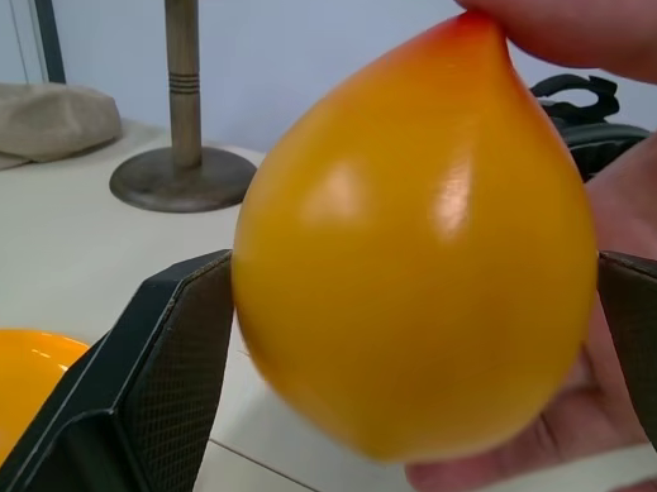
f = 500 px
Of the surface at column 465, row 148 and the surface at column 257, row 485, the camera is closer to the surface at column 465, row 148.
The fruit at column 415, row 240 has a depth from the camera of 8 cm.
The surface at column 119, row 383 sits 6 cm from the camera.
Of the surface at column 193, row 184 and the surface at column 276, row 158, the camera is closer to the surface at column 276, row 158.
